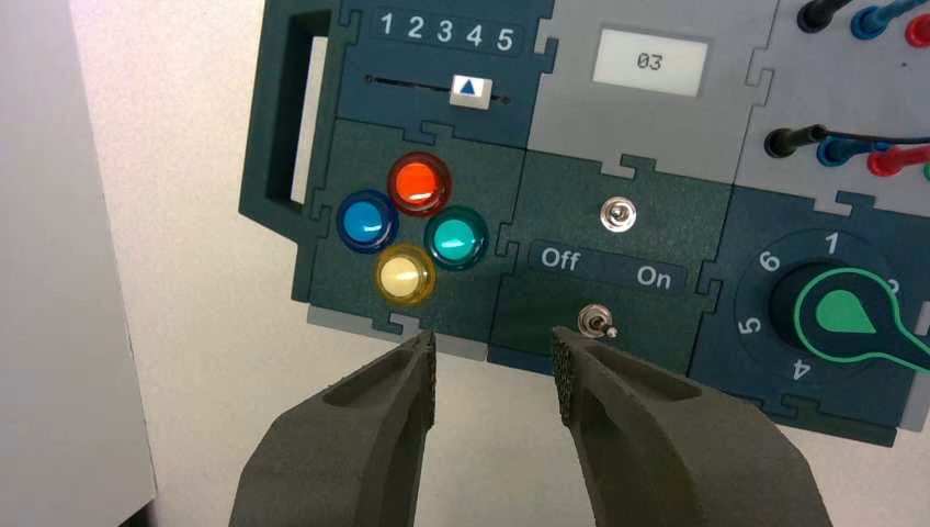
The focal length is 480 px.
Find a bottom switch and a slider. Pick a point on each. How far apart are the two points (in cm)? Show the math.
Bottom switch: at (598, 321), depth: about 24.0 cm
Slider: at (469, 90), depth: about 24.0 cm
Offset across the image: about 13.3 cm
Depth offset = 24.0 - 24.0 = 0.0 cm
Total distance = sqrt(offset across the image^2 + depth offset^2) = sqrt(13.3^2 + 0.0^2) = 13.3 cm
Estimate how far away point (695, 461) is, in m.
0.07
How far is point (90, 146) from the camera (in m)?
0.36
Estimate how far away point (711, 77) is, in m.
0.23
